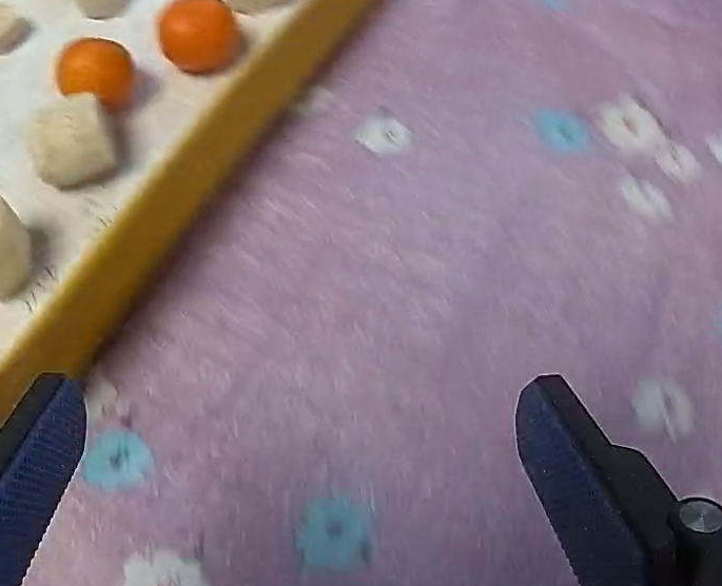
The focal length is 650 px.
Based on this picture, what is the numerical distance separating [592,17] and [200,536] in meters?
0.272

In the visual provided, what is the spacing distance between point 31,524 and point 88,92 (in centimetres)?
19.4

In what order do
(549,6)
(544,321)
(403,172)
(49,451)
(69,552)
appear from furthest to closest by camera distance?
1. (549,6)
2. (403,172)
3. (544,321)
4. (69,552)
5. (49,451)

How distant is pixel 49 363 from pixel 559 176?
185 millimetres

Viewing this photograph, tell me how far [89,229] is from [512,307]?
0.152 metres

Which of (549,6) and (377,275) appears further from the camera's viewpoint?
(549,6)

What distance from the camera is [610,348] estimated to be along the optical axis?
0.196 meters

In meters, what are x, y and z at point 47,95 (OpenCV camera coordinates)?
(-0.140, -0.087, 0.257)

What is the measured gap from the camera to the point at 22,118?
25.0 centimetres

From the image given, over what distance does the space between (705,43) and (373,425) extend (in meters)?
0.237

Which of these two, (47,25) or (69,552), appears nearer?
(69,552)

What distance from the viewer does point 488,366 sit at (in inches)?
7.71

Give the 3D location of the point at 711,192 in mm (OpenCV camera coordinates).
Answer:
(137, -34, 223)

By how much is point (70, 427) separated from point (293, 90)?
174mm

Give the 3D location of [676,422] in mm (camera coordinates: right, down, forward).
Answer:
(98, 42, 183)

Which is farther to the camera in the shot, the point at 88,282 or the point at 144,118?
the point at 144,118

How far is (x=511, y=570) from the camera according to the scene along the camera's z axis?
0.165 m

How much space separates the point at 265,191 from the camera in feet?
0.762

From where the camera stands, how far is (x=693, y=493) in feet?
0.561

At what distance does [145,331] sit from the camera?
205mm

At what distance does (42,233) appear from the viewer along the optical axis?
222 mm

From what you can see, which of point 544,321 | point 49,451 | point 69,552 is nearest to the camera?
point 49,451

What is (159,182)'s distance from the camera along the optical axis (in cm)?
18.7
